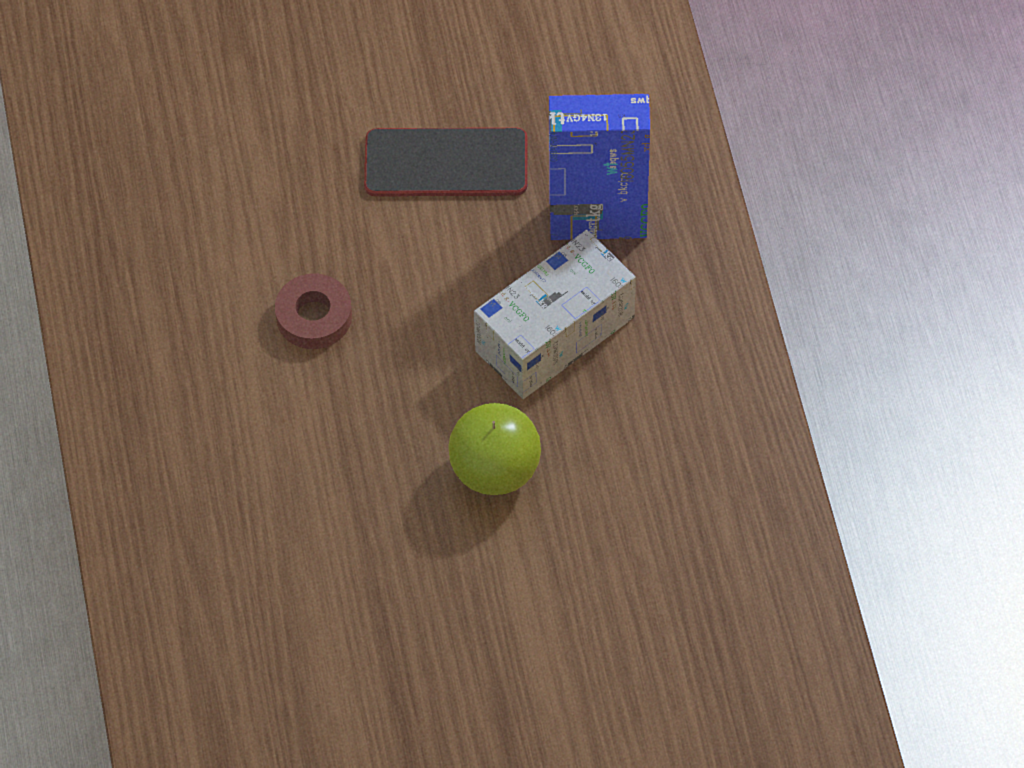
How do the box at x=599, y=165 and pixel x=873, y=262 compare, which is closer to the camera?
=> The box at x=599, y=165.
Depth of pixel x=604, y=233 from the viewer? Report lengths in m.
=> 3.4 m.
Could you estimate how far the phone at x=445, y=162 is from the camera? Report lengths in m.
=> 3.5 m.
